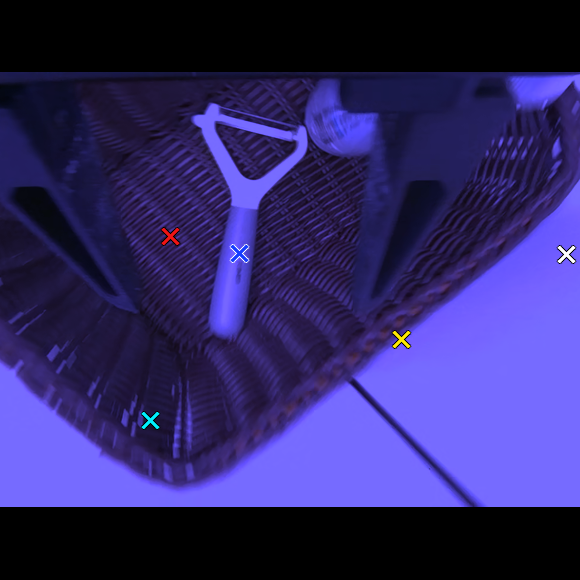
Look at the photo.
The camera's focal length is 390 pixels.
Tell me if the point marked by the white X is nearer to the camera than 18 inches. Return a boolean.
true

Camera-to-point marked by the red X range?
roughly 10.3 inches

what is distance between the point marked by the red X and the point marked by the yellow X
roughly 6.4 inches

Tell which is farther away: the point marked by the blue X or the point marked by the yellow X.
the point marked by the blue X

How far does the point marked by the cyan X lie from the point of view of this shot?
roughly 8.2 inches

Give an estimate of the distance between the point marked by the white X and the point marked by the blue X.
roughly 7.4 inches

